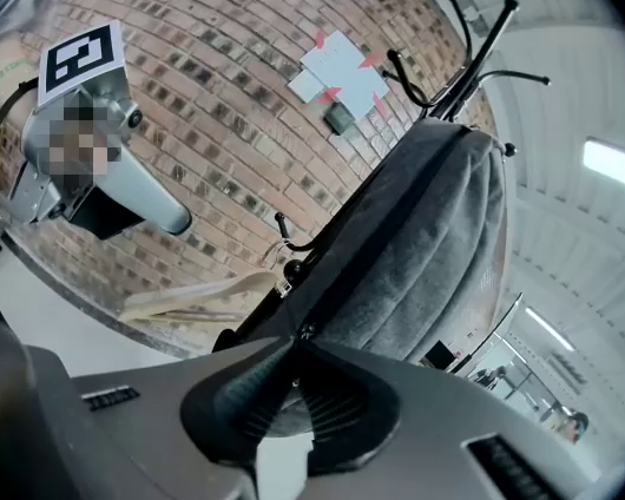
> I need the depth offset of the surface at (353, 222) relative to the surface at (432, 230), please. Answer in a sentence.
The difference in camera distance, the surface at (353, 222) minus the surface at (432, 230), is 3.8 centimetres.
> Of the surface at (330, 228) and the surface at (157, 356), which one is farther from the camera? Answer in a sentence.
In terms of distance to the camera, between the surface at (157, 356) and the surface at (330, 228) the larger belongs to the surface at (157, 356).
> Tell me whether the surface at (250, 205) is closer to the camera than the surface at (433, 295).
no
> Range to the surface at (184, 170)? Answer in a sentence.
The surface at (184, 170) lies at roughly 46.0 centimetres from the camera.
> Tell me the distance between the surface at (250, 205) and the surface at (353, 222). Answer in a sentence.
The actual distance between the surface at (250, 205) and the surface at (353, 222) is close to 53.2 centimetres.
